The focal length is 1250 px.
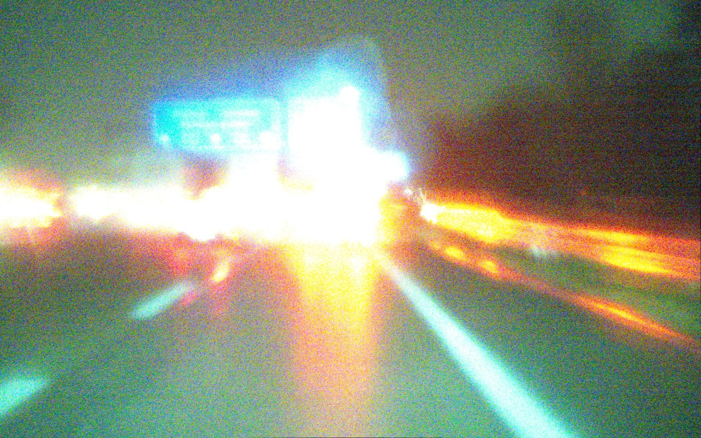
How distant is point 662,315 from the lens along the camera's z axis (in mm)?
16258

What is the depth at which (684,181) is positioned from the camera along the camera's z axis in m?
36.2

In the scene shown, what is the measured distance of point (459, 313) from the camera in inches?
633

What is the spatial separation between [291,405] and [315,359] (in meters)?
2.77

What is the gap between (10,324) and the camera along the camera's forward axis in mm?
14820

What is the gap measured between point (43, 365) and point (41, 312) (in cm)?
488

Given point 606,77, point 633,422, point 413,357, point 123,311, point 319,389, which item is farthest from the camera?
point 606,77

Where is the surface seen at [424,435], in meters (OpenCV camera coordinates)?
(0.50, 1.43, 8.16)

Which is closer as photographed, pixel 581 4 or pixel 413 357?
pixel 413 357

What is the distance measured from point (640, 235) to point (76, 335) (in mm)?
26778

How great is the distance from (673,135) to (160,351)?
87.7ft

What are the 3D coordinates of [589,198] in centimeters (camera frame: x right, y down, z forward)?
(732, -49, 3794)

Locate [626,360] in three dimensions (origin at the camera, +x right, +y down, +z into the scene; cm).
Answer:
(267, 140, 1202)

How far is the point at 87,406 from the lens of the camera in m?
9.11

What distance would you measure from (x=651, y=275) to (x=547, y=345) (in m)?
7.85

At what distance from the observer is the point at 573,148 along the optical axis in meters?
38.2

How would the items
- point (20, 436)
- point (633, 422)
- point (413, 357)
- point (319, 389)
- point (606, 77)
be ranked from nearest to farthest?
point (20, 436) < point (633, 422) < point (319, 389) < point (413, 357) < point (606, 77)

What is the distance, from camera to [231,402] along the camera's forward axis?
363 inches

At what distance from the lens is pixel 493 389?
1019cm

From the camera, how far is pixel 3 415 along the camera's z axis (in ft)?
28.5

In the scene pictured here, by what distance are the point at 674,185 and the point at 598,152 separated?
2.83 metres

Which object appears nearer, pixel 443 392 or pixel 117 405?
pixel 117 405
